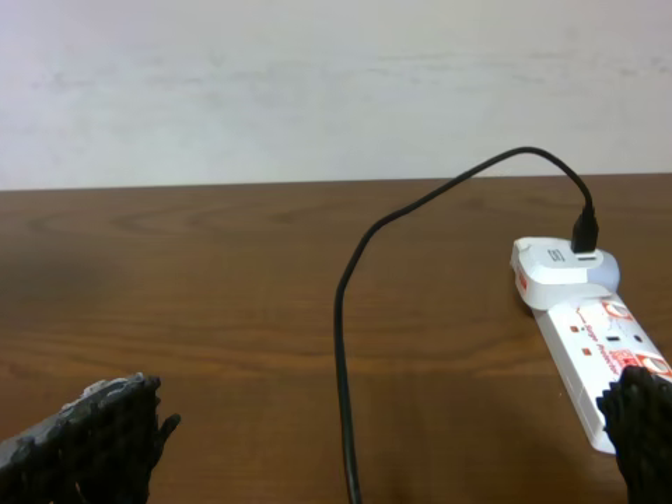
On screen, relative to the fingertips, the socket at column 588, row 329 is higher.
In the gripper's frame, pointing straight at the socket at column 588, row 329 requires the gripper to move down.
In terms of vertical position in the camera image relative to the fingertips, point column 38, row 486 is further down.
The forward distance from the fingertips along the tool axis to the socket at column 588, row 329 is 190 mm.
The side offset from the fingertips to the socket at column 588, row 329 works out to 147 mm to the right.
